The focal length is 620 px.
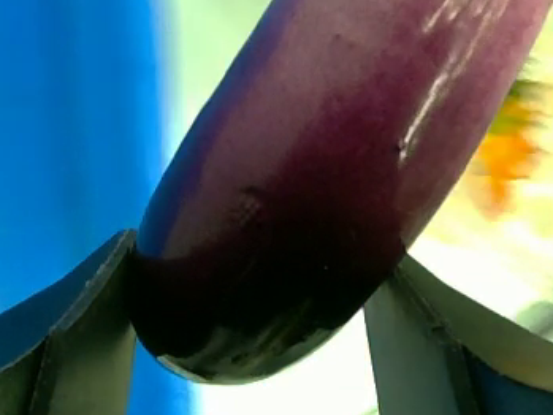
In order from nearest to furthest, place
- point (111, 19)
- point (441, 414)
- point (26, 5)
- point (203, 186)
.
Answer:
point (441, 414) → point (203, 186) → point (111, 19) → point (26, 5)

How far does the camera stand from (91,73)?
285 mm

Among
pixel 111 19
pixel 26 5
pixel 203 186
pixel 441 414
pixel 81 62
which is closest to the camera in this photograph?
pixel 441 414

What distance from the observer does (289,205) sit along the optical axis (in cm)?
10.2

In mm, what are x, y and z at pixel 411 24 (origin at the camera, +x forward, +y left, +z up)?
(91, -20, 27)

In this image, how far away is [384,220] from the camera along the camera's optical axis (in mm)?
102

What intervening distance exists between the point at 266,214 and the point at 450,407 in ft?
0.133

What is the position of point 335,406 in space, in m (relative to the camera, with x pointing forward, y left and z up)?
(0.465, -0.043, -0.145)

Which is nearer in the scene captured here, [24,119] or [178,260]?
[178,260]

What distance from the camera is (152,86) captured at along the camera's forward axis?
0.878ft

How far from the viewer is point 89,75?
11.40 inches

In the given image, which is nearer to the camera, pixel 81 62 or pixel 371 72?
pixel 371 72

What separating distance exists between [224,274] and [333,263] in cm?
1.9

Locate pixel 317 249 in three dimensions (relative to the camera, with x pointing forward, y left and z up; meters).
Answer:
(0.104, -0.007, -0.007)

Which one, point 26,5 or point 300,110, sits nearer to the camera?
point 300,110

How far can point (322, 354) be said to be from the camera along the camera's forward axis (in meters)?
0.459

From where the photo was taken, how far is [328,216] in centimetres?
10.1

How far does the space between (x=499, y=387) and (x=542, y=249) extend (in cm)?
50.7

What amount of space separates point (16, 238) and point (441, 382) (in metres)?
0.337

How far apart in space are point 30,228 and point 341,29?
12.70 inches

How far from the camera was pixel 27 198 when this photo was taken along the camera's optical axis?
1.214 feet

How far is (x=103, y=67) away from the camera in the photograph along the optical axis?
26.9 cm

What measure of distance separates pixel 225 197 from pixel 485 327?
4.5cm
